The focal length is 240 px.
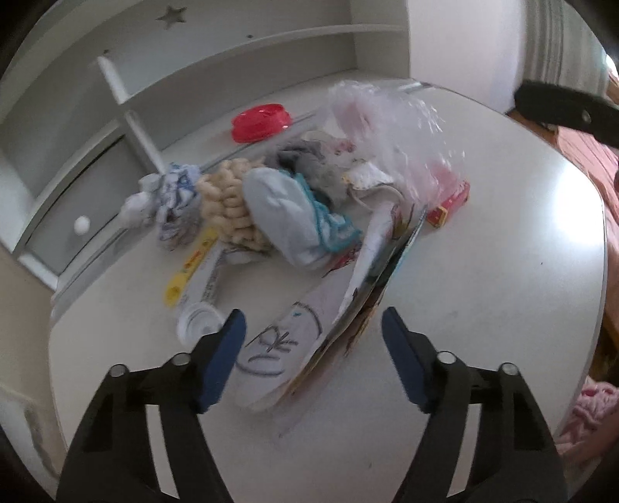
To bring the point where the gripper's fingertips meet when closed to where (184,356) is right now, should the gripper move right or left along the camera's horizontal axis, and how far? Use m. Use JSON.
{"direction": "left", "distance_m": 0.045}

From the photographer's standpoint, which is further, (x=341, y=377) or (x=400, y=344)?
(x=341, y=377)

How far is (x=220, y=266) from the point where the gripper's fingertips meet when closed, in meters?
0.064

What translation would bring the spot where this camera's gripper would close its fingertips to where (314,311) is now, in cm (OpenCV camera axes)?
(0.3, -0.2, -0.5)

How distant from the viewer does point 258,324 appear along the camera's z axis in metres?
0.140

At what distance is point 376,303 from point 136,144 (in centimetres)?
28.5

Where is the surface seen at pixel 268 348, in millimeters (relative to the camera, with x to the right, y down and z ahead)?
(-22, 53, 119)

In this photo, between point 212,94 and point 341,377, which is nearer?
point 341,377

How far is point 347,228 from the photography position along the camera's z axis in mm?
133

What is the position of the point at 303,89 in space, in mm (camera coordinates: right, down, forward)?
(-11, -304, 374)

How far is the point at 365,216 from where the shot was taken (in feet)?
0.572

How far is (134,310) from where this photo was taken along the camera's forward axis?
0.158 m

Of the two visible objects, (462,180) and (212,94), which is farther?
(212,94)

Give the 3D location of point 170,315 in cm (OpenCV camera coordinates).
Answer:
(-10.4, 4.9, 15.1)

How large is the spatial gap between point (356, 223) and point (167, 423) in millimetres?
162

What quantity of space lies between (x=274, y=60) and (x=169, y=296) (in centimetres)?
43.6

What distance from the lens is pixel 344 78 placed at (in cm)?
39.5

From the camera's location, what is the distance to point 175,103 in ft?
0.966

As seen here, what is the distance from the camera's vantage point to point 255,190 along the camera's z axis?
0.388 ft

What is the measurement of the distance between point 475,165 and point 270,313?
0.242m

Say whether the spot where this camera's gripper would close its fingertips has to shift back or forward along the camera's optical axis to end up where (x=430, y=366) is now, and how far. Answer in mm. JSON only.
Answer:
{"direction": "back", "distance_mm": 64}

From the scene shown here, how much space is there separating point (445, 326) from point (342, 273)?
0.071 m

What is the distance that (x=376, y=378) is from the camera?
0.111 meters

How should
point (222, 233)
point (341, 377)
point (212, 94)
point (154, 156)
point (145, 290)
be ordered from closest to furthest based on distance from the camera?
point (341, 377) < point (222, 233) < point (145, 290) < point (154, 156) < point (212, 94)

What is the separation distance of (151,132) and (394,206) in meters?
0.397

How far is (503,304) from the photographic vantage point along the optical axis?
117 mm

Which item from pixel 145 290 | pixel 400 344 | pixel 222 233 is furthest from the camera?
pixel 145 290
